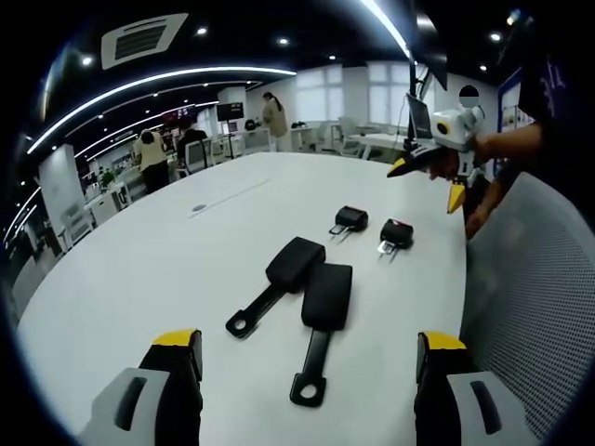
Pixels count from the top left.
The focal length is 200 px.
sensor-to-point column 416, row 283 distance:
9.0 in
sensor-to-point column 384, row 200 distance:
17.1 in
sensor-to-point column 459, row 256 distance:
10.2 in
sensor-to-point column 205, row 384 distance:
5.4 in
